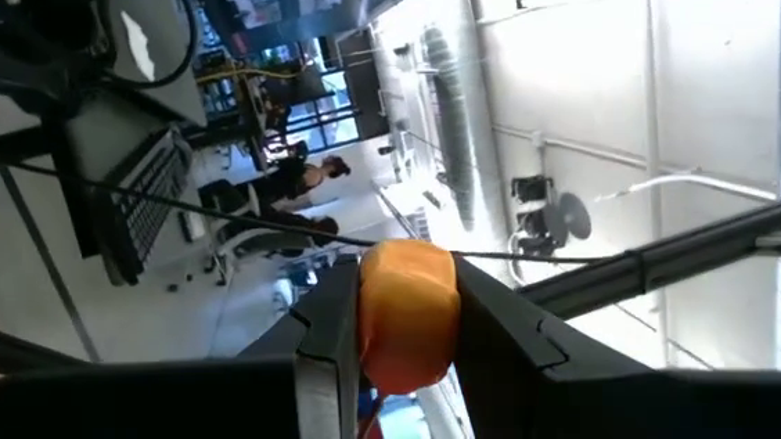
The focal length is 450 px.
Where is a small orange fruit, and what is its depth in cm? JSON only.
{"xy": [409, 315], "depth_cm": 8.8}
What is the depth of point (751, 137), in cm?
206.2
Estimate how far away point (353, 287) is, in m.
0.09
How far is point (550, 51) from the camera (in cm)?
332.8
